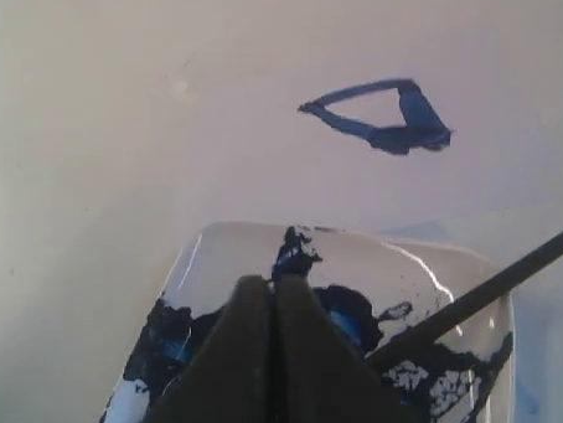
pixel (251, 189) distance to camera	517 mm.
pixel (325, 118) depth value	545 mm.
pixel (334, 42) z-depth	608 mm.
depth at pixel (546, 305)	393 mm.
